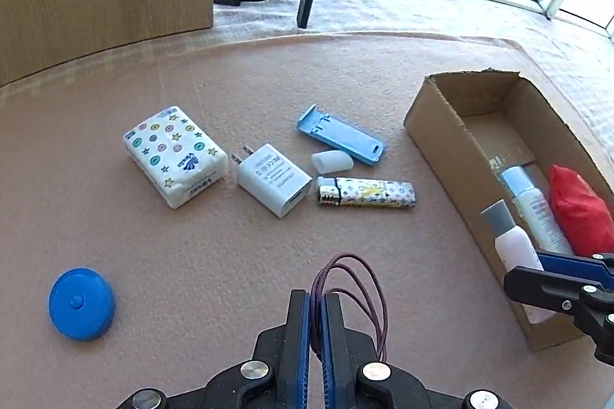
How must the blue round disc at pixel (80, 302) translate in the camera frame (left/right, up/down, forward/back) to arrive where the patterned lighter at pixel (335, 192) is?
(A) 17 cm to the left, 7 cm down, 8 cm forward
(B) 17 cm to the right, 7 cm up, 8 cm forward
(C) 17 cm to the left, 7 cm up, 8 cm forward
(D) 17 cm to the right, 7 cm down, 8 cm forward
(B)

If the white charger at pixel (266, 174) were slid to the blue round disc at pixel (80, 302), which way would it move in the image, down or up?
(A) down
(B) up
(A)

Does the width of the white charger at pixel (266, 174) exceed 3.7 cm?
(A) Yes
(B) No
(A)

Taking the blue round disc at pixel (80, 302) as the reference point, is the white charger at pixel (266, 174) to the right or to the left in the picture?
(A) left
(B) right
(B)

